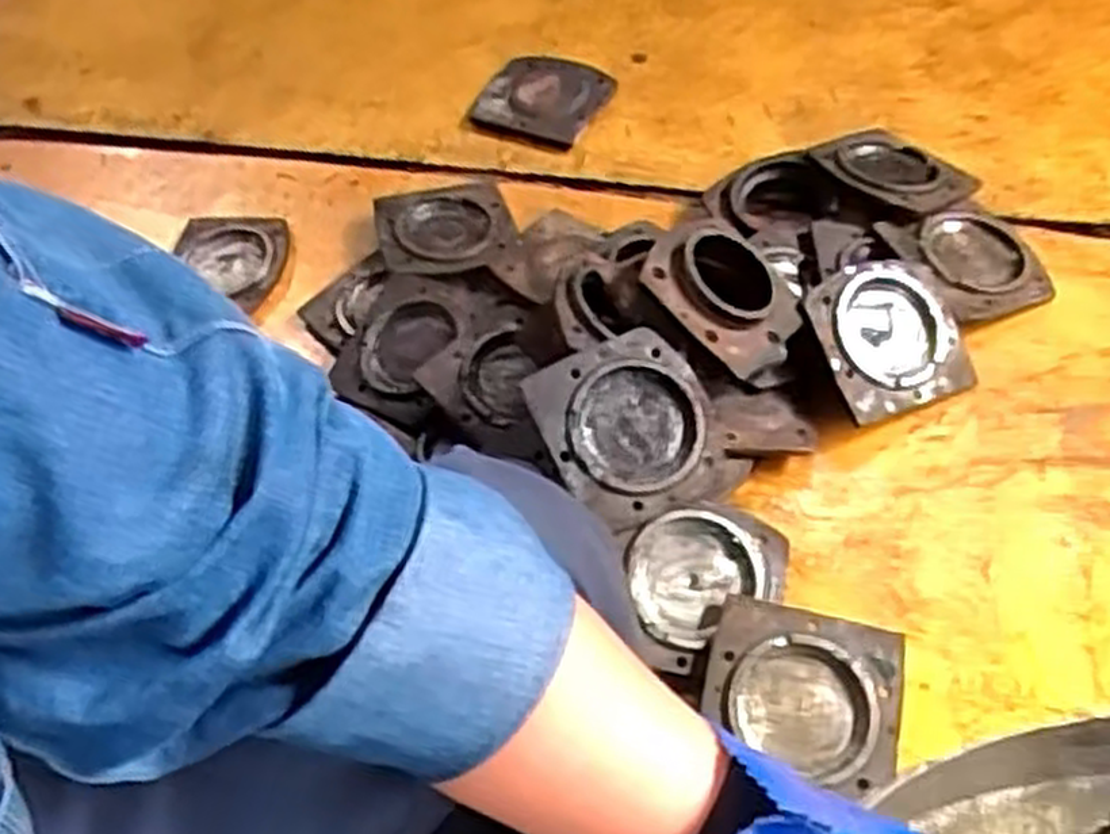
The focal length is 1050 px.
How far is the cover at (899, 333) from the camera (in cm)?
116.4
